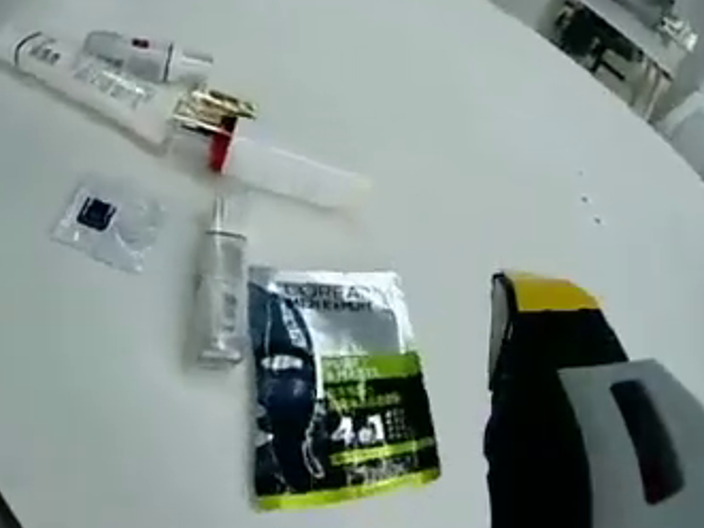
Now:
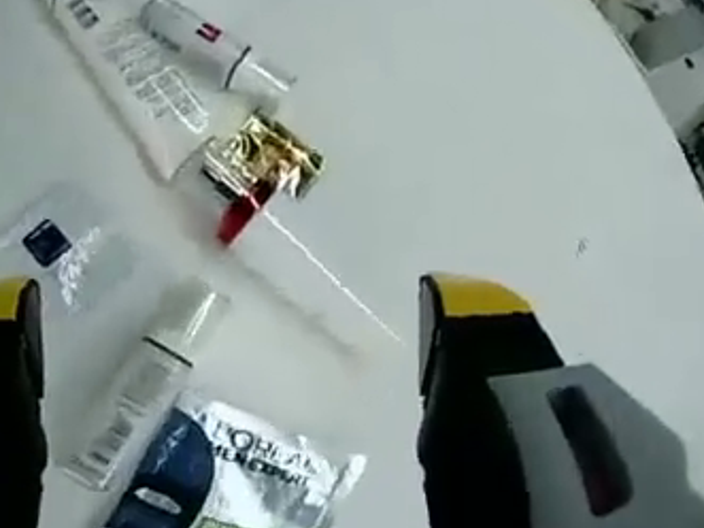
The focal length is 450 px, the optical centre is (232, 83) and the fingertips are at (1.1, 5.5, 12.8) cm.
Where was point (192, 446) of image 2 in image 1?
[279, 309]
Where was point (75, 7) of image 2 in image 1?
[37, 53]
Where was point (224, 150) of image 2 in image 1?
[189, 108]
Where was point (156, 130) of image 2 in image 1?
[136, 116]
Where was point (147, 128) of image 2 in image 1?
[129, 117]
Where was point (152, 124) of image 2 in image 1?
[131, 113]
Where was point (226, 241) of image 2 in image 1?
[218, 168]
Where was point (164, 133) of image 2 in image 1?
[143, 115]
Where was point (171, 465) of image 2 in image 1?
[273, 330]
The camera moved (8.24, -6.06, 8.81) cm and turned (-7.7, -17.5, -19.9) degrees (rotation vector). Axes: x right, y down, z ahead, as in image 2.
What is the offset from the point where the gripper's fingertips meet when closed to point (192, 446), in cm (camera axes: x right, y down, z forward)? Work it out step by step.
Match in image 1: (279, 309)
Lens distortion: too large to triangulate
Depth by eye ~ 16.9 cm
Right of the camera ~ -2.0 cm
Down from the camera ~ 18.0 cm
Offset = (right, down, depth) - fingertips = (-2.0, 18.0, 16.9) - (1.1, 5.5, 12.8) = (-3.1, 12.5, 4.1) cm
Would the fingertips close on that exact spot? no
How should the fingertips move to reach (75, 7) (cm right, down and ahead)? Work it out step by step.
Match in image 1: (37, 53)
Lens distortion: small
With the camera's turn undone = (37, 53) rotated by (7.7, 17.5, 19.9) degrees = (210, -42)
Parallax in x = 210 - 75 = 135 px
Pixels from centre = 210 - 232 = -22 px
Depth = (focal length * move right - pixels from centre * move ahead) / parallax = (450 * 8.24 - (-22) * 8.81) / 135 = (3708 - (-193.82)) / 135 = 3901.82 / 135 = 28.9 cm
Right of the camera ~ -10.6 cm
Down from the camera ~ -5.2 cm
Offset = (right, down, depth) - fingertips = (-10.6, -5.2, 28.9) - (1.1, 5.5, 12.8) = (-11.7, -10.7, 16.1) cm
Would the fingertips close on that exact spot? no
